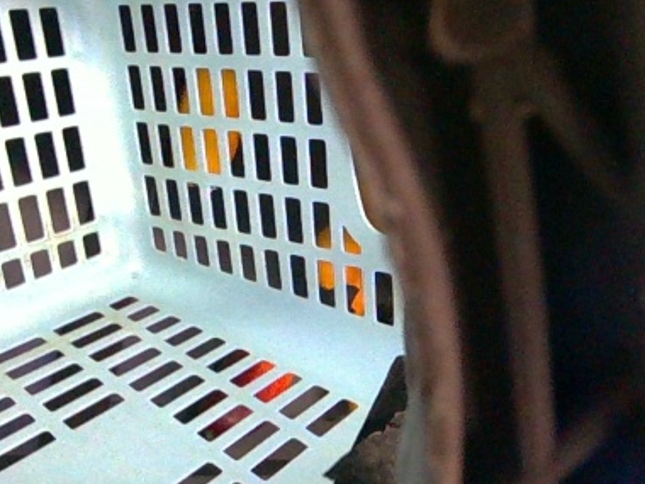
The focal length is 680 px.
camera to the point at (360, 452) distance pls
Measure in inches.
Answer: 3.6 inches, roughly.
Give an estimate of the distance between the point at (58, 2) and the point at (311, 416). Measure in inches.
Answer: My estimate is 8.0 inches.
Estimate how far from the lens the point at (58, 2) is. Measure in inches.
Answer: Looks like 11.6 inches.
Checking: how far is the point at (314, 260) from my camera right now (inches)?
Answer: Estimated at 12.2 inches.
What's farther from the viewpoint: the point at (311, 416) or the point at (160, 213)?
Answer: The point at (160, 213).
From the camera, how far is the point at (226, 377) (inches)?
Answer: Depth: 11.3 inches.
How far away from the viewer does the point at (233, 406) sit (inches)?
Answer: 10.9 inches, roughly.
